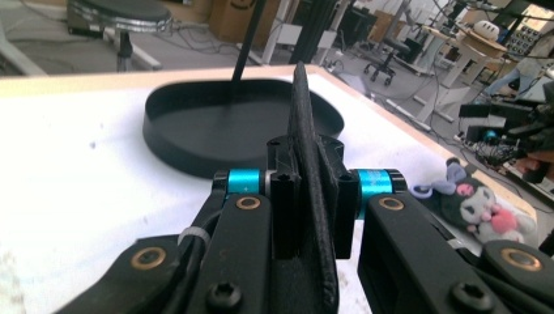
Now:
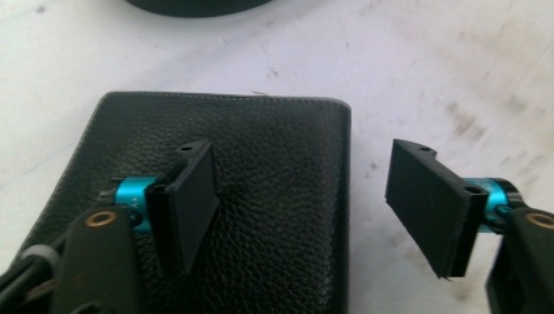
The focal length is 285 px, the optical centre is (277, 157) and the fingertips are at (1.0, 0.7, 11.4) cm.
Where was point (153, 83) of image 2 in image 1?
[169, 218]
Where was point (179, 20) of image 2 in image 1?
[188, 176]
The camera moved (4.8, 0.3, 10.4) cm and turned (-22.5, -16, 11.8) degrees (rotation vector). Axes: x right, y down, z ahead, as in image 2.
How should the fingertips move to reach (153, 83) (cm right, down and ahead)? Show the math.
Match in image 1: (169, 218)
Lens distortion: small
With the camera's turn undone = (169, 218) rotated by (22.5, 16, -11.8) degrees = (257, 116)
Shift in x = 257 - 153 = 104 px
Pixels from centre = 257 - 277 = -20 px
Depth = (focal length × move right - pixels from centre × move ahead) / shift = (285 × 4.8 - (-20) × 10.4) / 104 = (1368 - (-208)) / 104 = 1576 / 104 = 15.2 cm
Right of the camera = (x - centre x) × depth / focal length = (153 - 277) × 15.2 / 285 = -6.6 cm
Down from the camera = (y - centre y) × depth / focal length = (83 - 157) × 15.2 / 285 = -3.9 cm
From the fingertips = (right, down, depth) - fingertips = (-6.6, -3.9, 15.2) - (1.0, 0.7, 11.4) = (-7.6, -4.6, 3.8) cm
If I closed now, would that point be between the fingertips? no
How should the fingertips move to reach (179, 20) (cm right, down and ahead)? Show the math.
Match in image 1: (188, 176)
Lens distortion: small
With the camera's turn undone = (188, 176) rotated by (22.5, 16, -11.8) degrees = (263, 72)
Shift in x = 263 - 179 = 84 px
Pixels from centre = 263 - 277 = -14 px
Depth = (focal length × move right - pixels from centre × move ahead) / shift = (285 × 4.8 - (-14) × 10.4) / 84 = (1368 - (-145.6)) / 84 = 1513.6 / 84 = 18.0 cm
Right of the camera = (x - centre x) × depth / focal length = (179 - 277) × 18.0 / 285 = -6.2 cm
Down from the camera = (y - centre y) × depth / focal length = (20 - 157) × 18.0 / 285 = -8.7 cm
From the fingertips = (right, down, depth) - fingertips = (-6.2, -8.7, 18.0) - (1.0, 0.7, 11.4) = (-7.2, -9.4, 6.6) cm
If I closed now, would that point be between the fingertips? no
